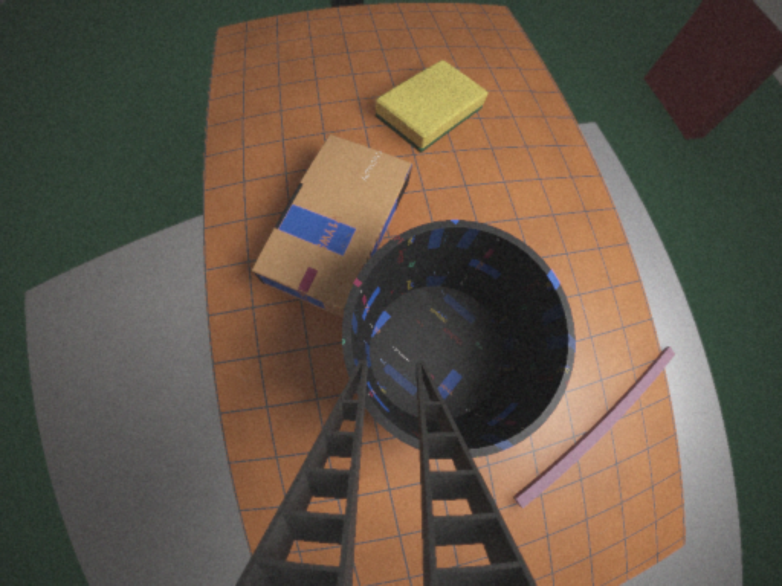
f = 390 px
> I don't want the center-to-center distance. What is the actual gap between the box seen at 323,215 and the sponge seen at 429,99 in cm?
3.5
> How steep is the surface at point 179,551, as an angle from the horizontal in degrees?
0
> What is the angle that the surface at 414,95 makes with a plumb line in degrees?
90
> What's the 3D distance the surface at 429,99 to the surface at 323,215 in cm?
15.1
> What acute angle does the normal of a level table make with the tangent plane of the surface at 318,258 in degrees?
90
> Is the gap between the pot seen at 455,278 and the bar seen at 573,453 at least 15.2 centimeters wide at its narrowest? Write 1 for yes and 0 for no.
0
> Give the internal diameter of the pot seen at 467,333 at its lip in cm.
12.1
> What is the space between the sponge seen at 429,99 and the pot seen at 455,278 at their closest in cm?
11.6
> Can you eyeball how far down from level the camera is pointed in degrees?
74
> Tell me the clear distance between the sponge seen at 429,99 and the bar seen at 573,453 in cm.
27.5
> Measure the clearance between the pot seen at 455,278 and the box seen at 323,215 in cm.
1.2
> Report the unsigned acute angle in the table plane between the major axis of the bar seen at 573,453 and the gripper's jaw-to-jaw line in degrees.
35
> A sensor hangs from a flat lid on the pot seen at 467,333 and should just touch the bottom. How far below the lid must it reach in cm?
8.1
